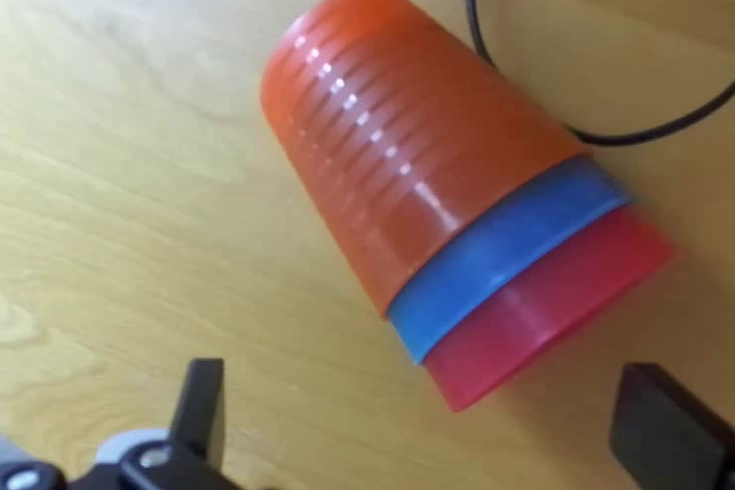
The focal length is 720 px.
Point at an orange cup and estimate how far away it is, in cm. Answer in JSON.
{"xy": [416, 138], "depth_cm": 19.1}
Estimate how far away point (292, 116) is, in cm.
21.6
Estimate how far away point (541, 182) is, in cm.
17.9
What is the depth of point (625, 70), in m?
0.225
